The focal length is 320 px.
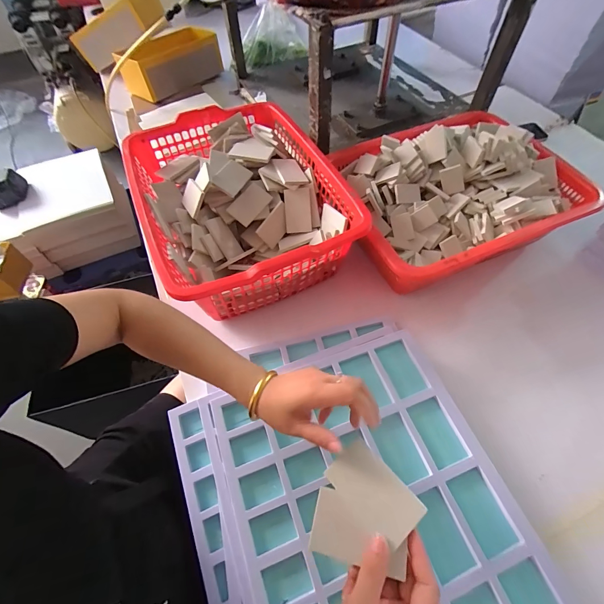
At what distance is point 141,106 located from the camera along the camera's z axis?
1077 millimetres

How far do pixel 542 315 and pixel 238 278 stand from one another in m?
0.582

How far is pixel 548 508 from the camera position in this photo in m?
0.452

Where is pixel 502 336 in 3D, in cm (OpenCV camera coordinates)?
(38.3, 6.6, 60.5)

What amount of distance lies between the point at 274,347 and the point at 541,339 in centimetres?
49.6

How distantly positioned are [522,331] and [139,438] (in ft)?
2.359

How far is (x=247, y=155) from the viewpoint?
2.240ft

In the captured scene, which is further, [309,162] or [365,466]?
[309,162]

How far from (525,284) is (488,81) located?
511 mm

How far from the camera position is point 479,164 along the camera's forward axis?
23.97 inches

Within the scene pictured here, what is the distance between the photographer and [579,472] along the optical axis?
46.4 centimetres

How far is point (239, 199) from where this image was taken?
654 millimetres

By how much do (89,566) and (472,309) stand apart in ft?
2.300

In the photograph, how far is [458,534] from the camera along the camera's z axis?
40.6 centimetres

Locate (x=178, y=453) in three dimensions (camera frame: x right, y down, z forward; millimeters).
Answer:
(-188, 232, 484)

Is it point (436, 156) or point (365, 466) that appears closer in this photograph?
point (365, 466)

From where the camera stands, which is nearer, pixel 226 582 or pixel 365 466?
pixel 365 466

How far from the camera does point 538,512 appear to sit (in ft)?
1.483

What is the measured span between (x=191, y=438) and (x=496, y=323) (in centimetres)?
59.1

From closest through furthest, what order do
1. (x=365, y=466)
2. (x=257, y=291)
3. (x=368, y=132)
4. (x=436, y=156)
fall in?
(x=365, y=466)
(x=257, y=291)
(x=436, y=156)
(x=368, y=132)

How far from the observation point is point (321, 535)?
11.96 inches

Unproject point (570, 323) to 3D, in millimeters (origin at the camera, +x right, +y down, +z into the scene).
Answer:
(503, 40, 594)

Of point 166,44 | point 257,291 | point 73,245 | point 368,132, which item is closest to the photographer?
point 257,291
